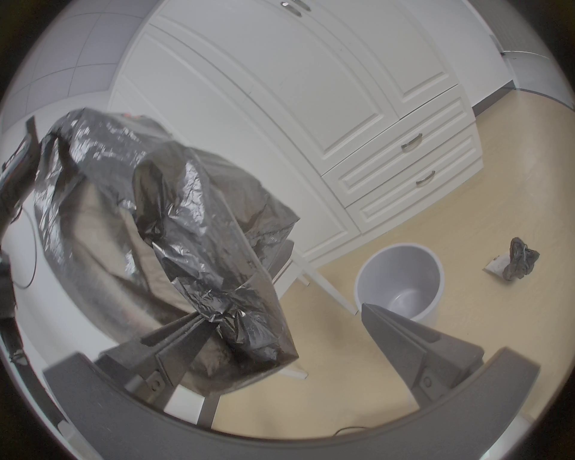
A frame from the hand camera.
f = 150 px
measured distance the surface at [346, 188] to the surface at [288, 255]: 0.421 m
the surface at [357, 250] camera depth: 0.812 m
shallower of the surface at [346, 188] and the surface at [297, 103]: The surface at [297, 103]
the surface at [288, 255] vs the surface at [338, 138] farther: The surface at [338, 138]
